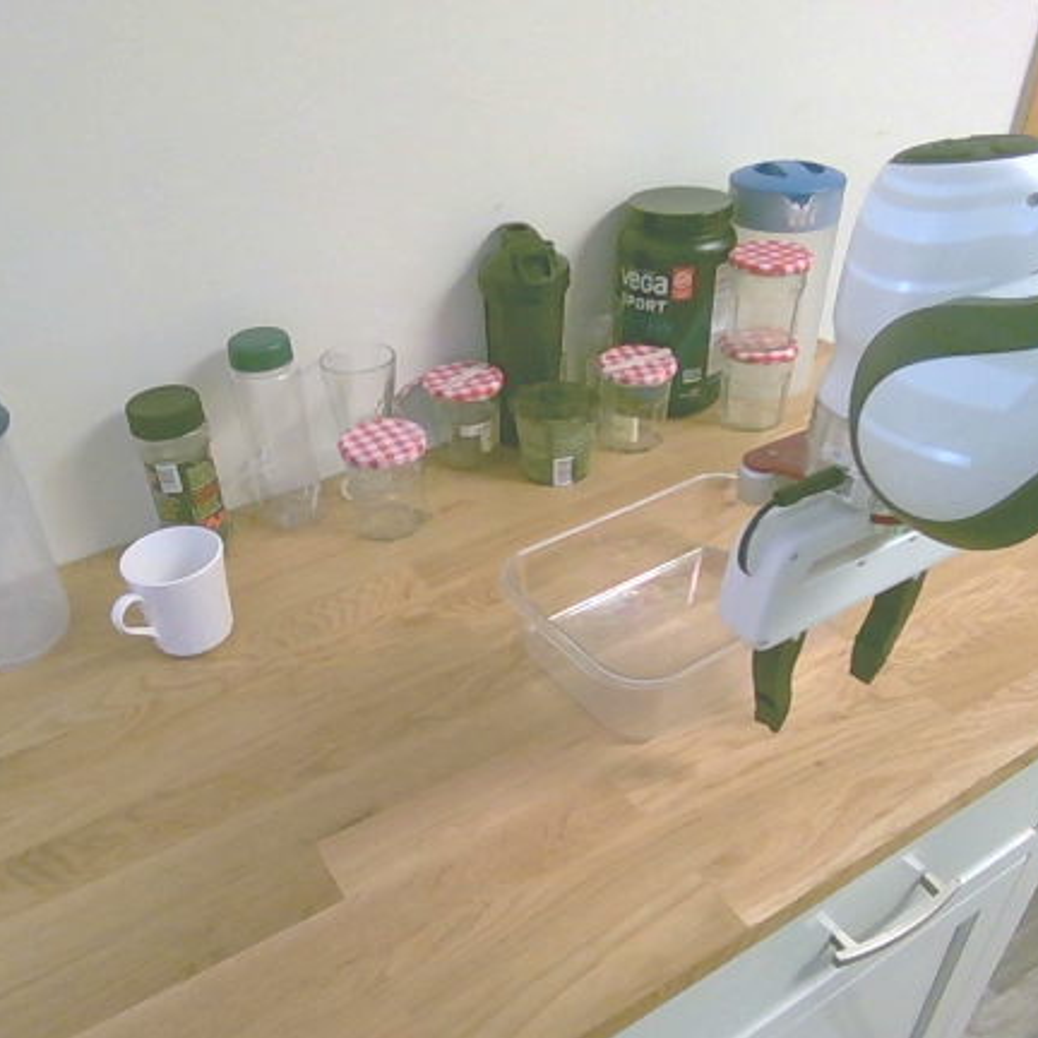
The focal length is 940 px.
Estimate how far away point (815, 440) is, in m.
0.522
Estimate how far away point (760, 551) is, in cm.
50.9
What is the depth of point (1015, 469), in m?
0.348
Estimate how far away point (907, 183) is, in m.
0.434
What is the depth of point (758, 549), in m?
0.508
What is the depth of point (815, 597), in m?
0.537
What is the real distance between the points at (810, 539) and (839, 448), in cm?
5.1
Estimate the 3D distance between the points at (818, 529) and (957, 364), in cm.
16.1
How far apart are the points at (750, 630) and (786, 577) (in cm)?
3.7
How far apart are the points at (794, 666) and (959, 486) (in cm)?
23.5
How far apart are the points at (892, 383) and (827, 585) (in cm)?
18.5
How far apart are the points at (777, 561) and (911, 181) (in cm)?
19.0
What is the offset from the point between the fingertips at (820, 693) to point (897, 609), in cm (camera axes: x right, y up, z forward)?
3.8, 5.8, -2.9
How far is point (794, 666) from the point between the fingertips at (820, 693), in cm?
7.6
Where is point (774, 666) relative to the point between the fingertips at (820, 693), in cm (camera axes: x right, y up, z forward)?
-5.0, 2.3, -5.4
